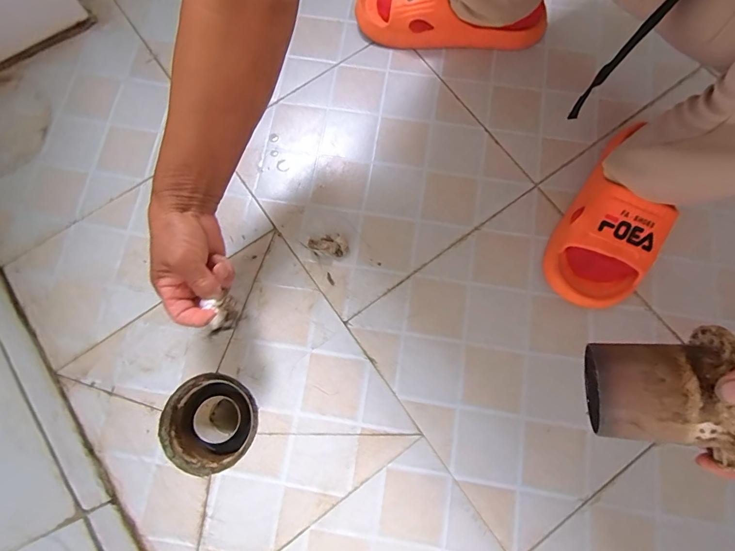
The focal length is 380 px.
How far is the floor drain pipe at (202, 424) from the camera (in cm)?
47.4
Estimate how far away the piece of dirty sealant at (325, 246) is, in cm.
46.0
